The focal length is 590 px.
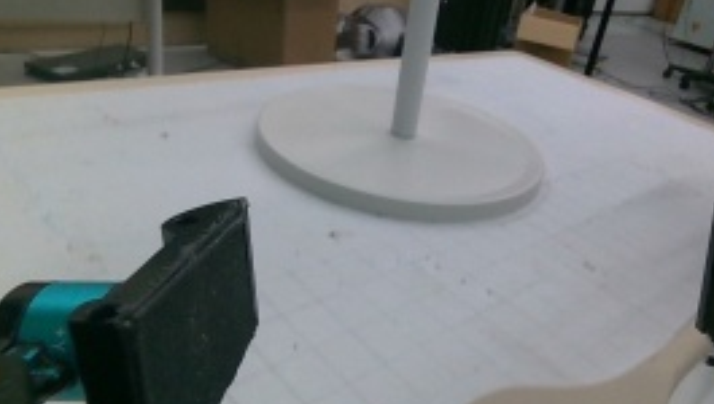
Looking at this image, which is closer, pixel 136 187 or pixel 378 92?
pixel 136 187

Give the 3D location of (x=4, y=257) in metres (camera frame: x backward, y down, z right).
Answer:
(-0.276, 0.025, -0.155)

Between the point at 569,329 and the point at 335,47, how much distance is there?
8.084 feet

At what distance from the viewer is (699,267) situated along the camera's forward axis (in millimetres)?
338

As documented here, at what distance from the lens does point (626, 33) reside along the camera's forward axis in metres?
4.826

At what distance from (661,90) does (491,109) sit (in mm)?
3384

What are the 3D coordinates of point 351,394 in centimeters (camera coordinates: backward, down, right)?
(-22.5, 7.4, -0.2)

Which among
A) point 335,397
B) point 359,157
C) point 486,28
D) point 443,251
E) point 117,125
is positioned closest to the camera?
point 335,397

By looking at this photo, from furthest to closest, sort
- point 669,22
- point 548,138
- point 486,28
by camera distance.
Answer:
point 669,22
point 486,28
point 548,138

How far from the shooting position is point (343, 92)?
0.492 m

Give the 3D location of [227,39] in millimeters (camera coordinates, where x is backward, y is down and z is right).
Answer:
(-2579, -699, -546)

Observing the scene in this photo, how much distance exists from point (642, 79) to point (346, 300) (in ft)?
12.597

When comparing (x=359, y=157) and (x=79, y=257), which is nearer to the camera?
(x=79, y=257)

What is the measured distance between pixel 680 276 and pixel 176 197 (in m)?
0.295

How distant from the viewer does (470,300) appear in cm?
28.5

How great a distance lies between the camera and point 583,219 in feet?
1.227

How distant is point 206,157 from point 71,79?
78.36 inches

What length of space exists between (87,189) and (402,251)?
174 millimetres

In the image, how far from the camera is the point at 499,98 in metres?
0.583

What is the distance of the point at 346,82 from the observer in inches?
22.14

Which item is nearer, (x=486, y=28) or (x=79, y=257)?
(x=79, y=257)

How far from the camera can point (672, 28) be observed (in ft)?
14.391

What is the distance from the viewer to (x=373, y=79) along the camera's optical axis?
58.6 centimetres
